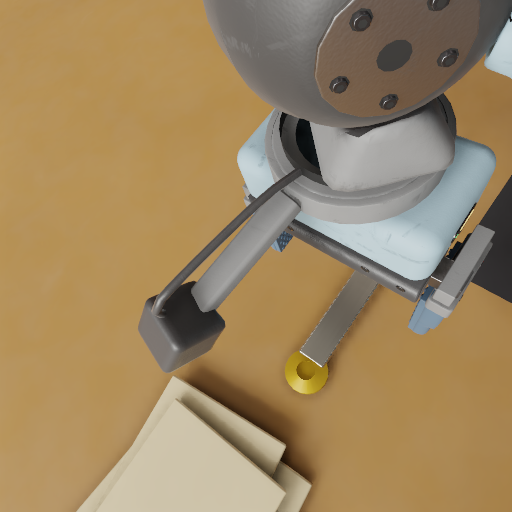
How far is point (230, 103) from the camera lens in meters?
0.43

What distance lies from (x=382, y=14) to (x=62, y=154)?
1.532 ft

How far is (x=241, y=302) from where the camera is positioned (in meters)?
0.32

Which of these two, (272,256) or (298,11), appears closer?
(298,11)

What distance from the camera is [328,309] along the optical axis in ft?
0.97

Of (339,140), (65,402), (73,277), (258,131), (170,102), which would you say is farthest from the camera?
(170,102)

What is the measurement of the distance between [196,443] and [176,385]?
0.05 meters

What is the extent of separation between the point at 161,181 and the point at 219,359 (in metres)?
0.20

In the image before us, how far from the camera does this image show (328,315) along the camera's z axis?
0.29 m

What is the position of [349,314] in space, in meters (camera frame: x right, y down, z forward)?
(0.071, 0.044, 0.290)

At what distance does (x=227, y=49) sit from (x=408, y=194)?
74 mm

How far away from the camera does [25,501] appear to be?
29.3 centimetres

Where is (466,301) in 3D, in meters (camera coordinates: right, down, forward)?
(0.156, 0.034, 0.283)

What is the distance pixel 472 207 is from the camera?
14.7 centimetres

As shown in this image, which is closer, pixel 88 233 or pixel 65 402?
pixel 65 402

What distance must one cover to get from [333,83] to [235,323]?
0.835ft

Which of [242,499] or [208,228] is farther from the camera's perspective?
[208,228]

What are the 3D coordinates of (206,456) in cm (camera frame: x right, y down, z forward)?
(-3.4, 13.7, 26.1)

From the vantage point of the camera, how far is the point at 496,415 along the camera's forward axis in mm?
249

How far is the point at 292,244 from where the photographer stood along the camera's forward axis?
1.101 feet

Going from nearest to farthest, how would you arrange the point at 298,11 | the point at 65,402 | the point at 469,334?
the point at 298,11 → the point at 469,334 → the point at 65,402

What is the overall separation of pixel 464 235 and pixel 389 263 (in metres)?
0.19

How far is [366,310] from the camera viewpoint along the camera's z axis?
0.974ft
